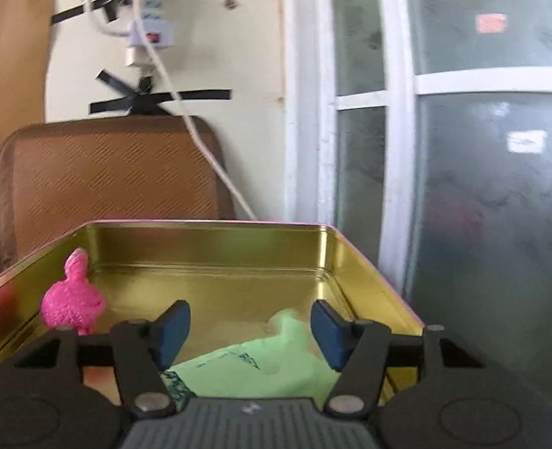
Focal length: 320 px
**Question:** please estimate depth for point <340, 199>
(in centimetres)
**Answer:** Depth: 55.8 centimetres.

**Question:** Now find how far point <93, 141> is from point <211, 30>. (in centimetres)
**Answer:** The distance is about 27.7 centimetres.

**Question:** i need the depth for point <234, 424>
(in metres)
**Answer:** Approximately 0.049 metres.

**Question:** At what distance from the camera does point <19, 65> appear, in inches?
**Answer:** Depth: 13.7 inches.

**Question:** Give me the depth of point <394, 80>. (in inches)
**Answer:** Close to 13.7 inches.

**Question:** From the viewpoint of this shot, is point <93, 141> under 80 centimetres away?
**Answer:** yep

